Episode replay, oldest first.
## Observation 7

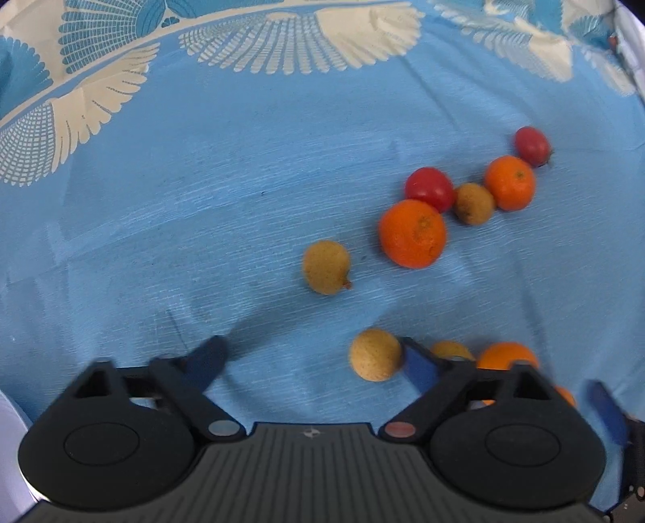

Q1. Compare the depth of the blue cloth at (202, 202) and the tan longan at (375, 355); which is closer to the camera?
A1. The tan longan

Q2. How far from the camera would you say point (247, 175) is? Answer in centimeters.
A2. About 18.0cm

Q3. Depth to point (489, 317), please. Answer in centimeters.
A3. About 15.2cm

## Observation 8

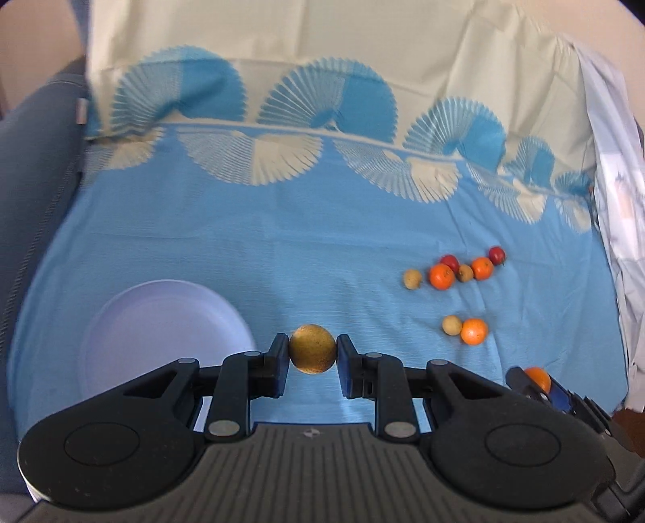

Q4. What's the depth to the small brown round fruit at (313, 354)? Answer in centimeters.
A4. About 12.9cm

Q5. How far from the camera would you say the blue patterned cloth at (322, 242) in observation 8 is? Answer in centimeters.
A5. About 41.7cm

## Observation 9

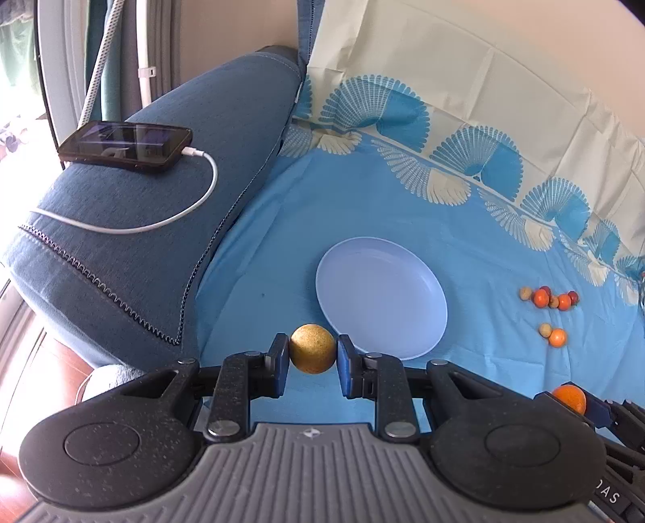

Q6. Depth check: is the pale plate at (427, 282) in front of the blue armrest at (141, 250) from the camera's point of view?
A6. No

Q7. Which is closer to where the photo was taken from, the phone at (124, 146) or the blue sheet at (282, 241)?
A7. The phone

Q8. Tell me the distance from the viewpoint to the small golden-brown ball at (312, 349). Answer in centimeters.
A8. About 12.9cm

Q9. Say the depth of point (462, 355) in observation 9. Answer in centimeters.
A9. About 38.8cm

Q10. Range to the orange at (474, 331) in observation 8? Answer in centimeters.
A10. About 35.0cm

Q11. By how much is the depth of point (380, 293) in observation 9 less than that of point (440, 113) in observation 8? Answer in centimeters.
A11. 11.1cm

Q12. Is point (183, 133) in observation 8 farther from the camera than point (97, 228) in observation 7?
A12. Yes

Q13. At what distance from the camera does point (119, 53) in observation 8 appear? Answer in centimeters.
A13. About 32.9cm

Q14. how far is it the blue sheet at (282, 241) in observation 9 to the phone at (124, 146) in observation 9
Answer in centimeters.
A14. About 26.1cm

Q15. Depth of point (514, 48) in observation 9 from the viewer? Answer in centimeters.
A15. About 43.4cm

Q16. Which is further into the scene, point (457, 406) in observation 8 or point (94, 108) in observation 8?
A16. Point (94, 108) in observation 8

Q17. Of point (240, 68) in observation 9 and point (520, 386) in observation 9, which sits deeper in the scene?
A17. Point (240, 68) in observation 9

